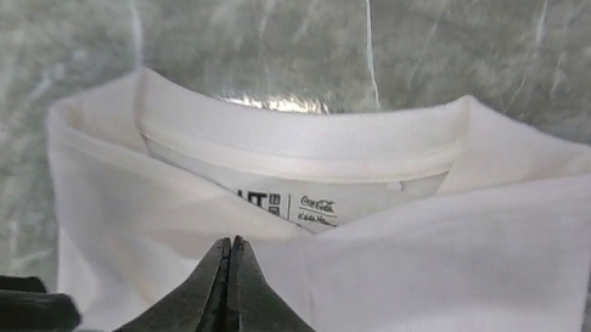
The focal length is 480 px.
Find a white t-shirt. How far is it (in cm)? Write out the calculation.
Pixel: (432, 220)
Edge pixels: (49, 141), (583, 306)
Apparent size = √((583 - 49)² + (306 - 141)²) = 559 px
Physical size ≈ 24.2 cm
Depth = focal length × physical size / apparent size = 480 × 24.2 / 559 = 20.8 cm
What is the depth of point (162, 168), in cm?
22.6
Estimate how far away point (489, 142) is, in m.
0.187
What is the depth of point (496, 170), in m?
0.187
